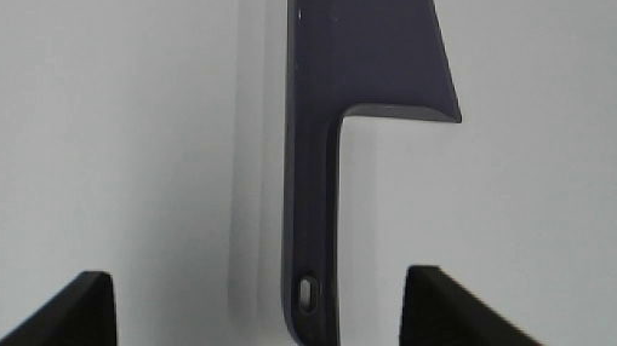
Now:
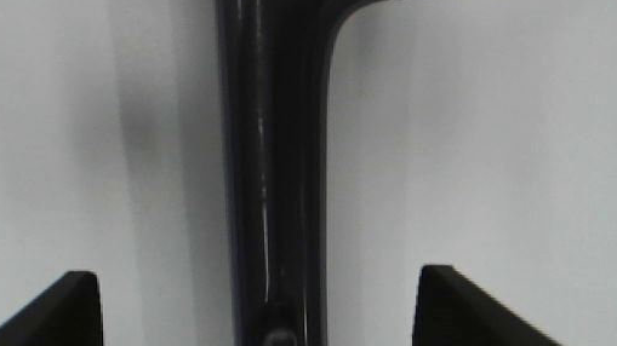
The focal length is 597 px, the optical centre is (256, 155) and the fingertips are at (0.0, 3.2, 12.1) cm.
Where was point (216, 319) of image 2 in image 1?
[269, 278]
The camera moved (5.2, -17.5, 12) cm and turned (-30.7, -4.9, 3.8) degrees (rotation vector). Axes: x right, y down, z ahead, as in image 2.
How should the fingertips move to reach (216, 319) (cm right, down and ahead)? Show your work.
Match in image 1: (269, 278)
Lens distortion: small
With the camera's turn undone = (269, 278) rotated by (30.7, 4.9, -3.8) degrees = (320, -55)
Parallax in y = -55 − 319 = -374 px
Pixels from centre = -55 − 155 = -210 px
Depth = (focal length × move down − pixels from centre × move ahead) ÷ parallax = (597 × (-17.5) − (-210) × 12) ÷ (-374) = (-10447.5 − (-2520)) ÷ (-374) = -7927.5 ÷ (-374) = 21.2 cm
Right of the camera = (x − centre x) × depth ÷ focal length = (216 − 256) × 21.2 ÷ 597 = -1.4 cm
Down from the camera = (y − centre y) × depth ÷ focal length = (319 − 155) × 21.2 ÷ 597 = 5.8 cm
Offset = (right, down, depth) − fingertips = (-1.4, 5.8, 21.2) − (0.0, 3.2, 12.1) = (-1.4, 2.6, 9.1) cm
Between the fingers? no
